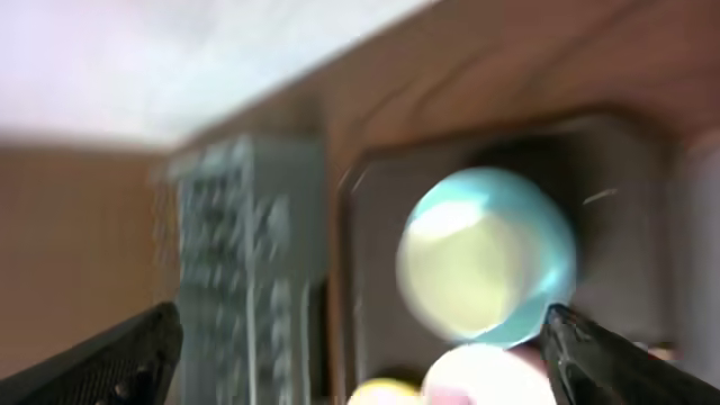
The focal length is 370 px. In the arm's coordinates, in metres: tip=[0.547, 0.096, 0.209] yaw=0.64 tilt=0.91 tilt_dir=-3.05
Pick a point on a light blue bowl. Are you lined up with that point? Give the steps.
Light blue bowl: pixel (506, 195)
Spot straight below the gripper: (598, 253)
Error right in the image: about -0.040 m
Error up in the image: about 0.038 m
Image right, in the arm's axes = (cos(yaw), sin(yaw)) = (cos(0.64), sin(0.64)) = (0.802, 0.597)
Image up, in the arm's axes = (-sin(yaw), cos(yaw)) = (-0.597, 0.802)
Move = error right * image right + error up * image up = -0.040 * (0.802, 0.597) + 0.038 * (-0.597, 0.802) = (-0.055, 0.007) m
New position = tip + move = (0.547, 0.096) + (-0.055, 0.007) = (0.492, 0.103) m
Distance to move = sqrt((-0.055)^2 + 0.007^2) = 0.055 m
Lined up (within 0.02 m)? 0.055 >= 0.02, so no
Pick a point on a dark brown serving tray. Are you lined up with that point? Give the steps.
Dark brown serving tray: pixel (596, 158)
Spot straight below the gripper: (598, 253)
Error right in the image: about -0.001 m
Error up in the image: about 0.062 m
Image right, in the arm's axes = (cos(yaw), sin(yaw)) = (cos(0.64), sin(0.64)) = (0.802, 0.597)
Image up, in the arm's axes = (-sin(yaw), cos(yaw)) = (-0.597, 0.802)
Move = error right * image right + error up * image up = -0.001 * (0.802, 0.597) + 0.062 * (-0.597, 0.802) = (-0.038, 0.049) m
New position = tip + move = (0.547, 0.096) + (-0.038, 0.049) = (0.509, 0.145) m
Distance to move = sqrt((-0.038)^2 + 0.049^2) = 0.062 m
Lined up (within 0.02 m)? 0.062 >= 0.02, so no
